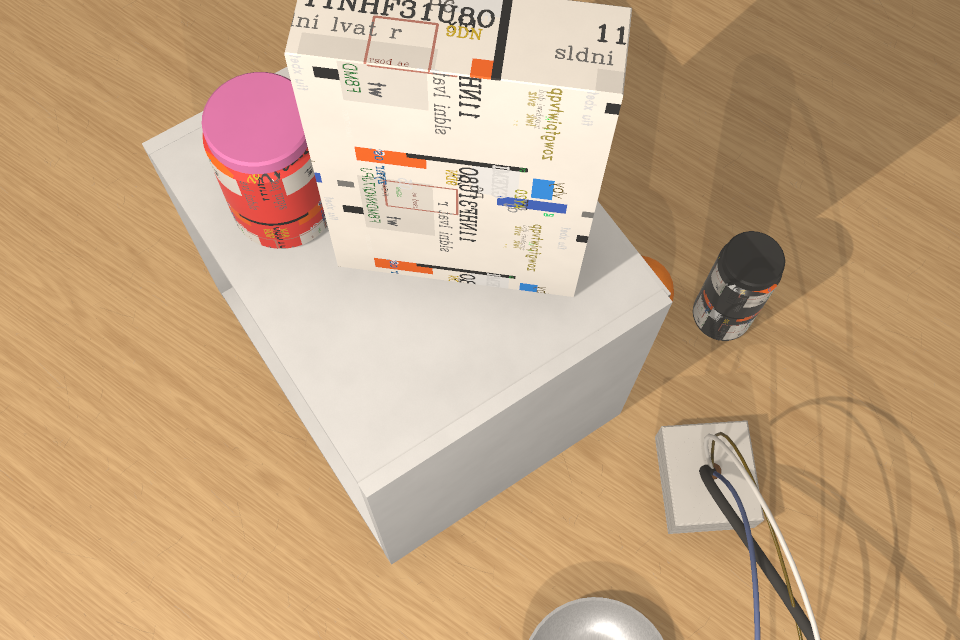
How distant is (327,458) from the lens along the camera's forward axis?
1.11 m

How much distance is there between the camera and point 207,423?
3.738 ft

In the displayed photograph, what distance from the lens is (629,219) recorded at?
1236 mm

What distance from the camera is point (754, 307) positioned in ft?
3.58

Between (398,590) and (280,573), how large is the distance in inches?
4.68

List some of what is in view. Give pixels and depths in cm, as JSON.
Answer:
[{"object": "jar", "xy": [738, 285], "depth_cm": 105.5}]

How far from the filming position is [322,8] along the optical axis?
61.7 centimetres

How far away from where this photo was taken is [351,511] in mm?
1108

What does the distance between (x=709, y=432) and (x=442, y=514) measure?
285 millimetres

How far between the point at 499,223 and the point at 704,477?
0.39 m

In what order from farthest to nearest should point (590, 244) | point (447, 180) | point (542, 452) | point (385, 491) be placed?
1. point (542, 452)
2. point (590, 244)
3. point (385, 491)
4. point (447, 180)

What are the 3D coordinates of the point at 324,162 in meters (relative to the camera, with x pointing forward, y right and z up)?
(0.715, -0.102, 0.104)

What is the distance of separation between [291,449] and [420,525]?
193mm

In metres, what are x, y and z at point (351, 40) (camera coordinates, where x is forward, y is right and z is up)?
(0.609, -0.072, 0.157)

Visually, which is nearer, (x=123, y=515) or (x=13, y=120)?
(x=123, y=515)

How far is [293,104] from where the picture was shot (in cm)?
77.1

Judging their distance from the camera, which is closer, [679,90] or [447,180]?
[447,180]

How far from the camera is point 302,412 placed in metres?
1.13
